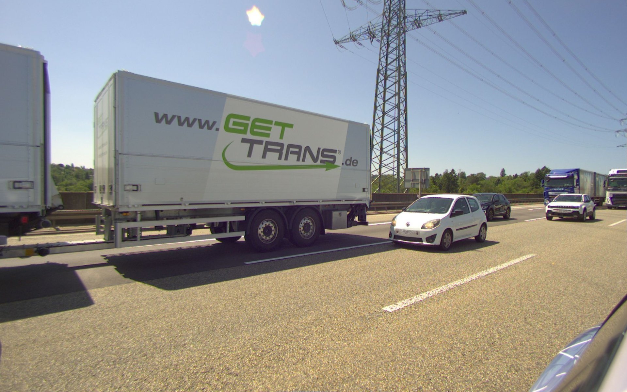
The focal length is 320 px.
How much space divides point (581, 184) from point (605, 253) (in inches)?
1208

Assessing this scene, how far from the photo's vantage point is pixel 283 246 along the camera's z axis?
9029 mm

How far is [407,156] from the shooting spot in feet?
220

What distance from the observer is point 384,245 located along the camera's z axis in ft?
30.2

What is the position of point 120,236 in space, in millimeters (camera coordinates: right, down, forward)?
(-4010, 892, 6884)

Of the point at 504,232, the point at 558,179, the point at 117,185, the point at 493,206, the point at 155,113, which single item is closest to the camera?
the point at 117,185

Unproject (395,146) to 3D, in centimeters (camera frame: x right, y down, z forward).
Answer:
(1666, -852, 6281)

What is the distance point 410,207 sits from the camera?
992 centimetres

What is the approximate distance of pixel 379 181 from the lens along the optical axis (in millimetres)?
64272

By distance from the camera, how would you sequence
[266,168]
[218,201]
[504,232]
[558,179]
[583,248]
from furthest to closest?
1. [558,179]
2. [504,232]
3. [583,248]
4. [266,168]
5. [218,201]

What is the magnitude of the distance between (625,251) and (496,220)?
30.8 ft

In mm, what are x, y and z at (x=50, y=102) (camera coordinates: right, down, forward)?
(-4645, -1553, 5817)

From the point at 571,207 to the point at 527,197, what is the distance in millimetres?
34311

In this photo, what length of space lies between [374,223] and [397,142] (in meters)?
49.6

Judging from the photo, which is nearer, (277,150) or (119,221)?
(119,221)

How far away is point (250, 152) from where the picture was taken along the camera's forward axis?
7.69m

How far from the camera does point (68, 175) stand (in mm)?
5481

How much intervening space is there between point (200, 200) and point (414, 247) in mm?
5732

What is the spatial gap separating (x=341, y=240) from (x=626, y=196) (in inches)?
1412

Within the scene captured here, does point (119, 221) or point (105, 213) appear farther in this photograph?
point (105, 213)

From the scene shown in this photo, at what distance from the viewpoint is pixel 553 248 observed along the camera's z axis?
28.9ft

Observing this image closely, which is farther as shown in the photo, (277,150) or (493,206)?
(493,206)

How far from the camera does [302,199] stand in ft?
28.6
